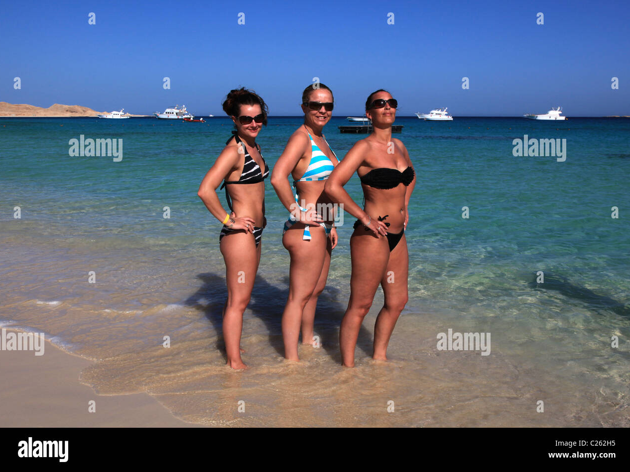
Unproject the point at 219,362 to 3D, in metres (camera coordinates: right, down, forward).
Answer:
(-0.89, 1.19, 4.55)

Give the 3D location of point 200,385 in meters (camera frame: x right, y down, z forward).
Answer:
(-0.97, 1.26, 4.11)

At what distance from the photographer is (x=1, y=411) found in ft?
11.7

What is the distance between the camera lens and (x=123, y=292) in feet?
21.2

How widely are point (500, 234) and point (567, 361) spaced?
5.61 meters

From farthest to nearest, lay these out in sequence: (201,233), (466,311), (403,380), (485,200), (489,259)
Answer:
1. (485,200)
2. (201,233)
3. (489,259)
4. (466,311)
5. (403,380)

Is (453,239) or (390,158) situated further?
(453,239)

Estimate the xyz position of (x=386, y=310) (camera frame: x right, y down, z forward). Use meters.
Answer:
(0.63, 0.66, 4.27)

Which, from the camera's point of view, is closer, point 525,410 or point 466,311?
point 525,410

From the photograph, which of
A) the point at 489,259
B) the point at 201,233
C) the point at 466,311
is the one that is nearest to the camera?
the point at 466,311

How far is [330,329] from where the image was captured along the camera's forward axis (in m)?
5.57

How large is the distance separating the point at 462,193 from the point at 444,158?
14886 mm

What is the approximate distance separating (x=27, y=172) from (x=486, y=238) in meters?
18.5

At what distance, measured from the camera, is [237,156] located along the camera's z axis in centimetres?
383

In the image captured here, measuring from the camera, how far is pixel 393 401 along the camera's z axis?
3.94 meters

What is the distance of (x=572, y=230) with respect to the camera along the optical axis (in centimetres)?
1038

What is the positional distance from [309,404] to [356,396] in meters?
0.41

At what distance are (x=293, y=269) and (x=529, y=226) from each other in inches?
329

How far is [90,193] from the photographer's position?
15002 millimetres

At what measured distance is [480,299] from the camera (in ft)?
21.3

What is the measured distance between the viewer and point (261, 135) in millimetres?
64088

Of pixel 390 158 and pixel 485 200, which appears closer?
pixel 390 158
